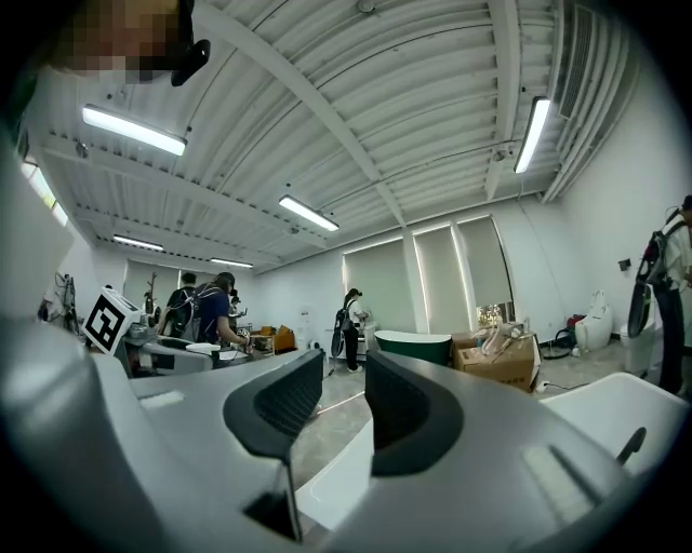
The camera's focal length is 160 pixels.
[request] Check if pixel x=350, y=217 is closer to camera than pixel x=316, y=199.
1. Yes
2. No
[reply] 2. No
[request] Check if pixel x=437, y=359 is closer to camera than pixel x=454, y=285.
1. Yes
2. No
[reply] 1. Yes
[request] Check if pixel x=399, y=262 is closer to camera than pixel x=222, y=188.
1. No
2. Yes
[reply] 1. No
[request] From this vantage point, how far off is pixel x=362, y=188?
1. 7.6 feet
2. 3.9 feet
3. 14.7 feet
[reply] 1. 7.6 feet
[request] how far pixel x=350, y=217 from pixel x=222, y=188
1. 8.1 feet
2. 4.1 feet
[reply] 1. 8.1 feet
[request] Measure pixel x=362, y=188 to pixel x=437, y=359, straight line.
1. 4.4 feet
2. 9.4 feet
[reply] 2. 9.4 feet
